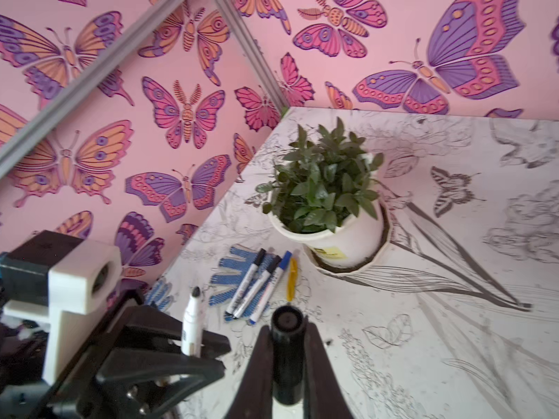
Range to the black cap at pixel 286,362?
8.3 centimeters

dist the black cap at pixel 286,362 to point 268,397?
2.0 centimeters

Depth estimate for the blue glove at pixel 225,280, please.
53.1 centimeters

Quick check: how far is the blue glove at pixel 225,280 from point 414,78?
55.3 centimeters

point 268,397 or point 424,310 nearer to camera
point 268,397

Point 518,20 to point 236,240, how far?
59.6 centimeters

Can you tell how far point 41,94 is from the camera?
48.0 centimeters

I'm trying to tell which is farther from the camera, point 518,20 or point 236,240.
point 236,240

